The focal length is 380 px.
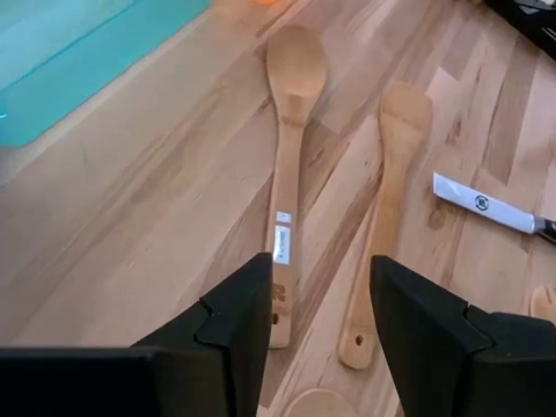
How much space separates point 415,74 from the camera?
432 millimetres

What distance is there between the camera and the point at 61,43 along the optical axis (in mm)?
292

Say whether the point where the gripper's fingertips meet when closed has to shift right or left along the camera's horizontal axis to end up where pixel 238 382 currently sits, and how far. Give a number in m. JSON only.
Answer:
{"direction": "left", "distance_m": 0.020}

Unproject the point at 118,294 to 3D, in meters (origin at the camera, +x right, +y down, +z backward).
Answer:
(-0.101, 0.055, -0.239)

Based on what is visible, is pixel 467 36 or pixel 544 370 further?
pixel 467 36

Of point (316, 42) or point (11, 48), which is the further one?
point (316, 42)

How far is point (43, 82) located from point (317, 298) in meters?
0.228

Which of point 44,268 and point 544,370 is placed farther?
point 44,268

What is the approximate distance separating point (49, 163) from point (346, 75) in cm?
28.5

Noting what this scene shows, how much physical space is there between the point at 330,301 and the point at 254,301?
0.219m

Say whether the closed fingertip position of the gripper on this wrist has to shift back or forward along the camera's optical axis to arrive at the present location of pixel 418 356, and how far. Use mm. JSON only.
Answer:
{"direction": "back", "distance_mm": 36}

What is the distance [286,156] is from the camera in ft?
1.039

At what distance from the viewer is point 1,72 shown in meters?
0.266

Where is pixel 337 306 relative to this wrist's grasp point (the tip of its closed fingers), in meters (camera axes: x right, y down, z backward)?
(0.033, 0.055, -0.177)

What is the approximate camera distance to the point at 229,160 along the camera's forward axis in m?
0.304

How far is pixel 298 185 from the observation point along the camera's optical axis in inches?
12.49

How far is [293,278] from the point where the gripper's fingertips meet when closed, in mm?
174

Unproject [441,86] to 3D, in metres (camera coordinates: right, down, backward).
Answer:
(0.195, -0.145, -0.441)

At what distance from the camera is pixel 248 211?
0.292m

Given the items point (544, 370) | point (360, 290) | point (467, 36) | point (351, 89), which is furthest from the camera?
point (467, 36)

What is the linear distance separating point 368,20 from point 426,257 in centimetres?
28.9

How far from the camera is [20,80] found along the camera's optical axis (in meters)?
0.205

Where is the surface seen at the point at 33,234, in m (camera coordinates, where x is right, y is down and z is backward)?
(-0.152, 0.016, -0.235)

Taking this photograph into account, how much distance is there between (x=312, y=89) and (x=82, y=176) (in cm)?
21.3

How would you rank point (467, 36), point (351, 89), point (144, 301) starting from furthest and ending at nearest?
point (467, 36)
point (351, 89)
point (144, 301)

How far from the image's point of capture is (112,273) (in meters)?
0.242

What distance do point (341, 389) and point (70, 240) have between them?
0.684 feet
